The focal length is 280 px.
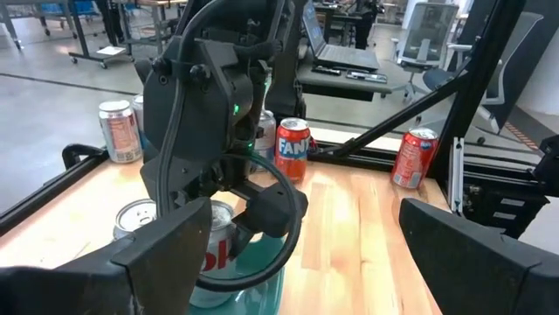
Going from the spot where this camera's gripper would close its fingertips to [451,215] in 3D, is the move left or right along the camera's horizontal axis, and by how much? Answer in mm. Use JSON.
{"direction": "right", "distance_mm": 43}

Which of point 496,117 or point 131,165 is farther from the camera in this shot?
point 496,117

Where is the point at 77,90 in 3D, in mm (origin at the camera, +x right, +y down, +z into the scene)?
(-2410, -824, 3300)

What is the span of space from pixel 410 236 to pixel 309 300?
1.024ft

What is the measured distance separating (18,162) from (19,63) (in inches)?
116.59

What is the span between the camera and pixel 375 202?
55.2 centimetres

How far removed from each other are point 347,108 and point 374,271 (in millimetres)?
2894

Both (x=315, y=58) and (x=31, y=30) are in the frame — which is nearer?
(x=315, y=58)

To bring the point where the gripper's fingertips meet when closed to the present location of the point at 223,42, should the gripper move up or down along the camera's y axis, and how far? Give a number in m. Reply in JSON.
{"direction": "up", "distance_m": 0.106}

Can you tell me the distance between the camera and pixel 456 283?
0.256 feet

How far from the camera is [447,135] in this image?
1.922 feet

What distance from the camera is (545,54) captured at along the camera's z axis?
2.993 metres

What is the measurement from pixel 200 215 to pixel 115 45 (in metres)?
5.463

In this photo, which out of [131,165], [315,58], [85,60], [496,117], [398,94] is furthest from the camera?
[85,60]

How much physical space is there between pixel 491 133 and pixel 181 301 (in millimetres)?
3736

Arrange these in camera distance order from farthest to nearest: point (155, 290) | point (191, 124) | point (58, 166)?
point (58, 166) > point (191, 124) > point (155, 290)

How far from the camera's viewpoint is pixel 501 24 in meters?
0.476

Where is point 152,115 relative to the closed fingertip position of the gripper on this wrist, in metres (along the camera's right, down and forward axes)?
(-0.093, -0.047, 0.070)

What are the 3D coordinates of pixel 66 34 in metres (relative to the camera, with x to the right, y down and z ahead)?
(-3.923, -2.295, 5.105)

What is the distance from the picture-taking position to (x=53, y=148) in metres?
2.263

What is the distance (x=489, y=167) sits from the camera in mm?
662

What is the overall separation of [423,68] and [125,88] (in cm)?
380.6

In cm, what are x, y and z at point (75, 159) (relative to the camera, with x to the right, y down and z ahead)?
(-43.2, -0.2, 58.6)

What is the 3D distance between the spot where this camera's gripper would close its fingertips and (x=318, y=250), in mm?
357

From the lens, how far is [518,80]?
2.761m

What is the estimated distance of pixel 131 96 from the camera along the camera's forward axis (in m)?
3.256

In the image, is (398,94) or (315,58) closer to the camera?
(315,58)
